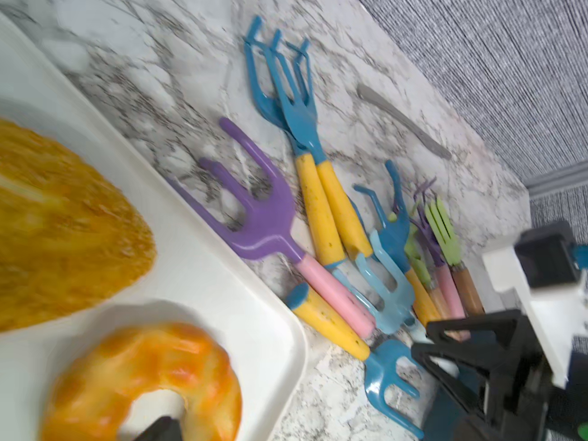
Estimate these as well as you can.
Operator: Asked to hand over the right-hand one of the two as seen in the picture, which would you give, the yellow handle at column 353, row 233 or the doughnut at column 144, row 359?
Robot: the yellow handle
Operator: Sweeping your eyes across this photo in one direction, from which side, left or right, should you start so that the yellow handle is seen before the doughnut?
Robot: right
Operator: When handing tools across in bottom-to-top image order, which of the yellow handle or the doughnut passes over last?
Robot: the yellow handle
